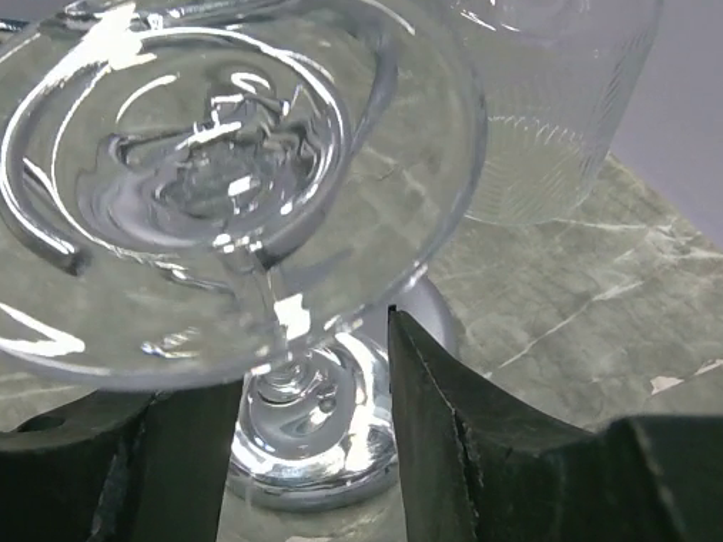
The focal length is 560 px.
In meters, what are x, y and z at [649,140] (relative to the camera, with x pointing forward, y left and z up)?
(0.380, -0.192, 0.088)

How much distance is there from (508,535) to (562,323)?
28.2 centimetres

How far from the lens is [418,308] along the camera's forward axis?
1.047 ft

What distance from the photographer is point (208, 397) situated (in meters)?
0.105

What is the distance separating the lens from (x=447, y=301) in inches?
13.15

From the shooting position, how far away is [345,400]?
0.298 meters

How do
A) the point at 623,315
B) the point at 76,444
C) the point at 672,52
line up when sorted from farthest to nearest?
the point at 672,52
the point at 623,315
the point at 76,444

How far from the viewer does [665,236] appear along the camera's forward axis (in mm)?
355

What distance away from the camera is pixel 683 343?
12.13 inches

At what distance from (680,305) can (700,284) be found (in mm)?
22

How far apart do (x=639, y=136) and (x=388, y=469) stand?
28.1 cm

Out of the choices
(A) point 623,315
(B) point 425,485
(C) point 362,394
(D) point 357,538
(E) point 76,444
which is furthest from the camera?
(A) point 623,315

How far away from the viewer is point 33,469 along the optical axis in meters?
0.046

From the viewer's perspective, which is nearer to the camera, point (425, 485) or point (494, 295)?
point (425, 485)

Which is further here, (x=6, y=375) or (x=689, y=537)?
(x=6, y=375)

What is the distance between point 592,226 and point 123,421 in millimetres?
343

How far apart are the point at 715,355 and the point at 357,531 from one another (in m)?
0.206

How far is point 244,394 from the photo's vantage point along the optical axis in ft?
0.940

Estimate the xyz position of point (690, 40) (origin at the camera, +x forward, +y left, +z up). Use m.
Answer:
(0.330, -0.192, 0.135)

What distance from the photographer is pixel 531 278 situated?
0.340m

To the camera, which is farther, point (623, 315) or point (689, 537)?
point (623, 315)

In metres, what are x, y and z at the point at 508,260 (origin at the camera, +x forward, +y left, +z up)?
(0.350, -0.090, 0.007)
